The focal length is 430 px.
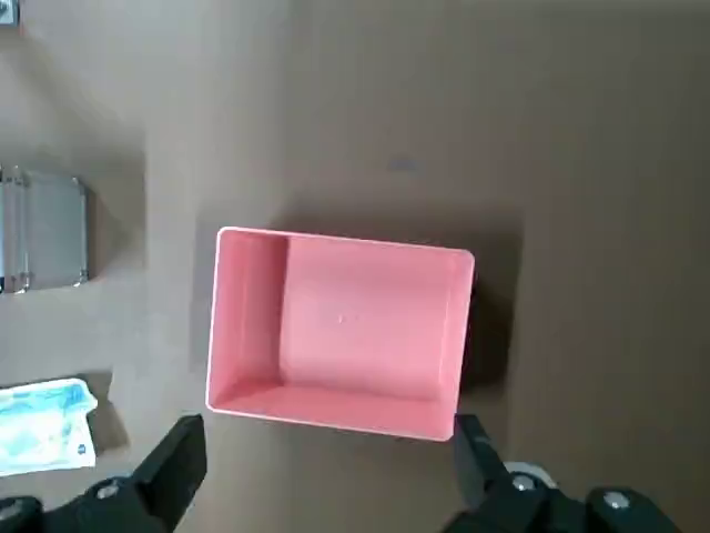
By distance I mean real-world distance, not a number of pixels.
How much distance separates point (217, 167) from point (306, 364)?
32.1 cm

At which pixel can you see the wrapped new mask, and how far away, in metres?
(39, 428), 0.661 metres

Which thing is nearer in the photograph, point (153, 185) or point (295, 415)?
point (295, 415)

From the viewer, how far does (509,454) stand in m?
0.631

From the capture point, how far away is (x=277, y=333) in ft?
2.106

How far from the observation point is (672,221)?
59.1 centimetres

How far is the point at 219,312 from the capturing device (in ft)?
1.815

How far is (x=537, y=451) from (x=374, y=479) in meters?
0.245

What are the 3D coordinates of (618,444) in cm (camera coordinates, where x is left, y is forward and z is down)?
(-38.0, 61.8, 25.6)

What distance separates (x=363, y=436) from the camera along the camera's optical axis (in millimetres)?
644

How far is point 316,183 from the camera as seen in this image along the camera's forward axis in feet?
2.049

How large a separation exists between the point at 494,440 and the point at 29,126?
0.846m

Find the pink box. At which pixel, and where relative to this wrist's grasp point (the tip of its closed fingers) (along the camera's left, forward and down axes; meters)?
(333,408), offset (0.023, 0.425, 0.134)

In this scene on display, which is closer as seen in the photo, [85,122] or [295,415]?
[295,415]

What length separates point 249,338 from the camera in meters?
0.643

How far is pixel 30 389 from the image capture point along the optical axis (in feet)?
2.181

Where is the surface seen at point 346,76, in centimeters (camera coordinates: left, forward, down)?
(1.4, 61.1, -27.4)

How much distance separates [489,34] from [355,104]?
208mm
